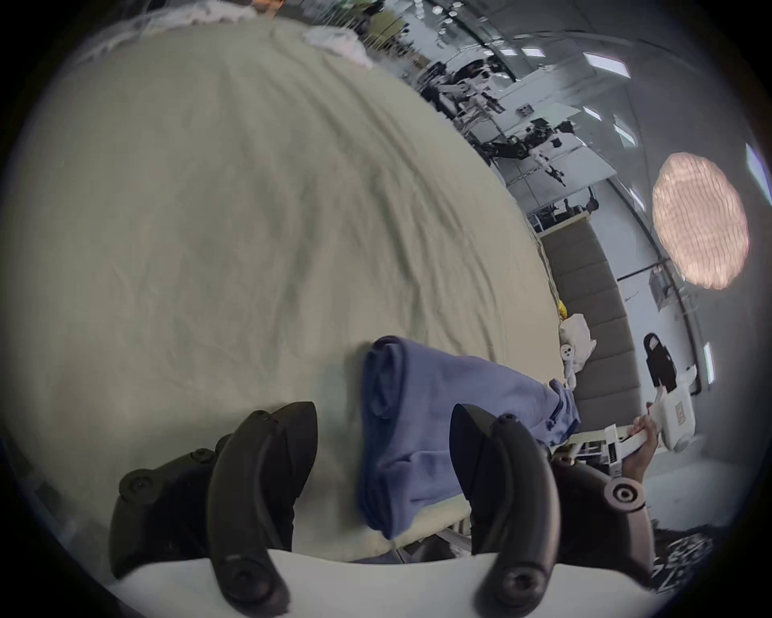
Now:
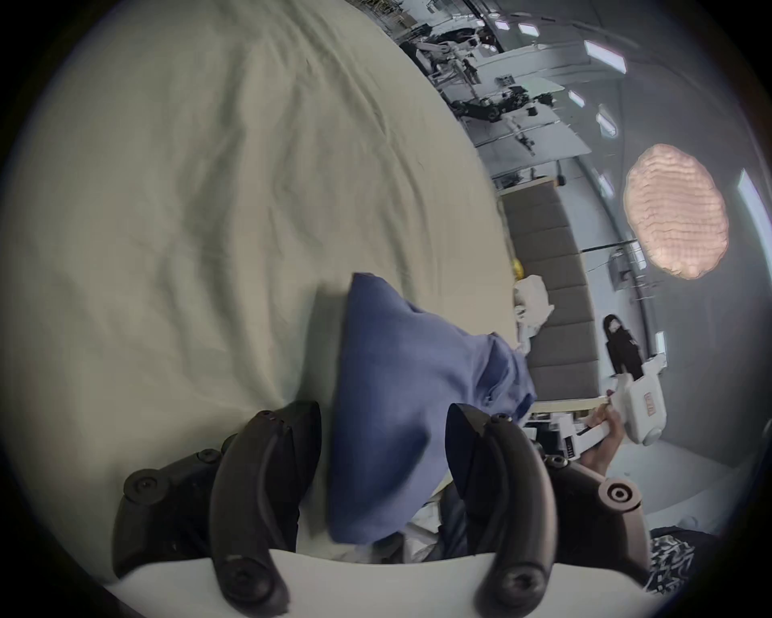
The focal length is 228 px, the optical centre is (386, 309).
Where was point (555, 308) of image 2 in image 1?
[597, 343]
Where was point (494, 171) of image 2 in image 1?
[530, 208]
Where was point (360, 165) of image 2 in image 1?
[463, 281]
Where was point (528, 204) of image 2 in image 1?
[566, 244]
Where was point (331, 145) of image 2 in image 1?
[449, 272]
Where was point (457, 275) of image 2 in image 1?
[517, 337]
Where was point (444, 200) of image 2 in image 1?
[504, 278]
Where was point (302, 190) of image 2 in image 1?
[447, 314]
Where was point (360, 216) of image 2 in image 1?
[470, 320]
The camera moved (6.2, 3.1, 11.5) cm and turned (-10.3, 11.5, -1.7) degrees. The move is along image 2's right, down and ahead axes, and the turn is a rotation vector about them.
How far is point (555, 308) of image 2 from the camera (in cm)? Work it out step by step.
Same point in image 1: (597, 343)
Lens distortion: too large to triangulate
Depth by eye ~ 80.0 cm
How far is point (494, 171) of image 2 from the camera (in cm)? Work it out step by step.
Same point in image 1: (530, 208)
Lens distortion: too large to triangulate
Depth by eye ~ 235.9 cm
